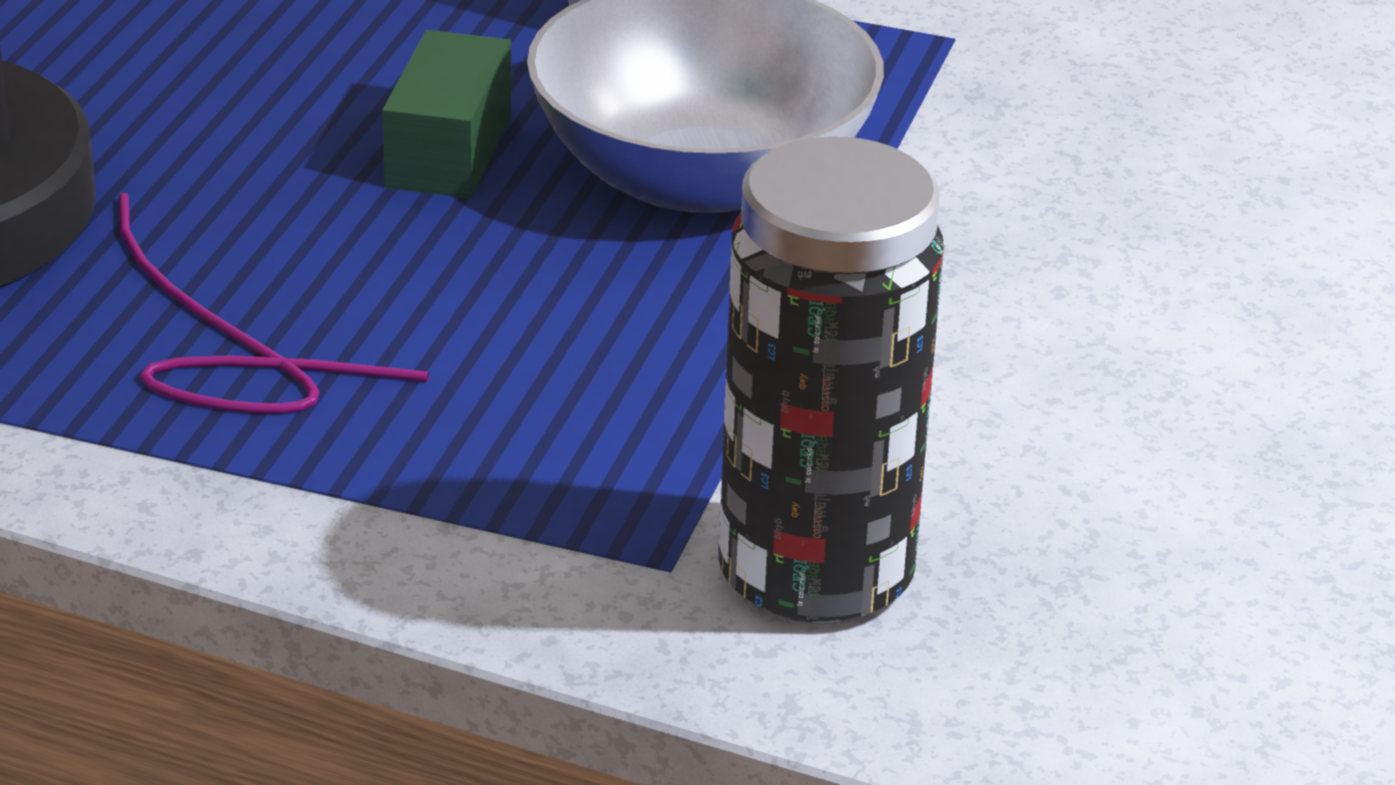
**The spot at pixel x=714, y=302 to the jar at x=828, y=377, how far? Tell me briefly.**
I get 8.8 inches.

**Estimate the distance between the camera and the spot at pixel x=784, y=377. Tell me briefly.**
Estimated at 39.0 inches.

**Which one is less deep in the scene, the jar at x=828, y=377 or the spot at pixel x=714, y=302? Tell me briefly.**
It's the jar at x=828, y=377.

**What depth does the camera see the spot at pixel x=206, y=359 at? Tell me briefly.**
Roughly 45.5 inches.

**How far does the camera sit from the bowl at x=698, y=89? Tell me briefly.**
Looks like 51.6 inches.

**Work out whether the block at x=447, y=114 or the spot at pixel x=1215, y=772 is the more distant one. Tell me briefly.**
I'd go with the block at x=447, y=114.

